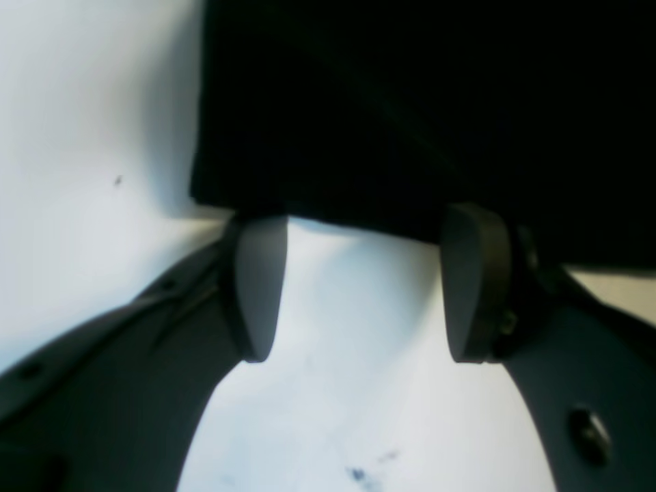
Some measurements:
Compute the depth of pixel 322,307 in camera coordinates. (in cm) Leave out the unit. 12.2
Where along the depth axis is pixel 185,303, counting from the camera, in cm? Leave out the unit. 7.8
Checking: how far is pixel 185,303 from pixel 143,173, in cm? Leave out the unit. 6.6
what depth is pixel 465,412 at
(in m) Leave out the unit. 0.120
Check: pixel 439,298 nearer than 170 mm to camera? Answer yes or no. yes
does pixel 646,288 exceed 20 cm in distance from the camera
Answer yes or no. no
